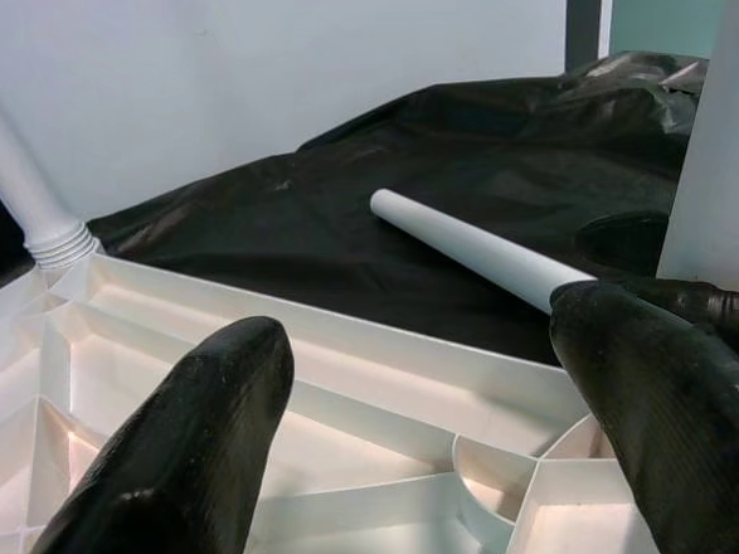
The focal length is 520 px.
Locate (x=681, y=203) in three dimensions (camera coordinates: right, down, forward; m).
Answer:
(0.107, -0.025, 0.171)

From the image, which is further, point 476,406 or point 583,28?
point 583,28

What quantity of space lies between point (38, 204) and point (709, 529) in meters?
0.446

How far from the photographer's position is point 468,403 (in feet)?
0.796

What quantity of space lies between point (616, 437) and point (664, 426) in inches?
0.58

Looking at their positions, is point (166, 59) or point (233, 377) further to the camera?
point (166, 59)

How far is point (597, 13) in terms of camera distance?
0.757m

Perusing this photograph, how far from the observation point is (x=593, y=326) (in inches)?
3.53

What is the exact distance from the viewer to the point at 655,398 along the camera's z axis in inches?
2.81

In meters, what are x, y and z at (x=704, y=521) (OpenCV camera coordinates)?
(0.041, 0.030, 0.062)

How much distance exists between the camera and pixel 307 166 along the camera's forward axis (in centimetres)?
53.7

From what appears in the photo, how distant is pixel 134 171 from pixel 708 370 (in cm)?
56.9

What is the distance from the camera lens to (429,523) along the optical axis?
0.195 meters

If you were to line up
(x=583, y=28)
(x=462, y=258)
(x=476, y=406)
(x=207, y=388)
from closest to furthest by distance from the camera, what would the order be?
(x=207, y=388)
(x=476, y=406)
(x=462, y=258)
(x=583, y=28)

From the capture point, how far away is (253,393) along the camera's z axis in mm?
80

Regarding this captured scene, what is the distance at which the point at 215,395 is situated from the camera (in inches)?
2.79

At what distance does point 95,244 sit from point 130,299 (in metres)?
0.074

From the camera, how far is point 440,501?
0.652 feet

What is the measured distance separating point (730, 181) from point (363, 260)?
0.267 meters

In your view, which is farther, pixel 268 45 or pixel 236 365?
pixel 268 45

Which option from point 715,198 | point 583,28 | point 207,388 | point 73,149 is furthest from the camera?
point 583,28

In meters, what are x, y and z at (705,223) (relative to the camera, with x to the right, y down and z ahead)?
(0.110, -0.018, 0.164)
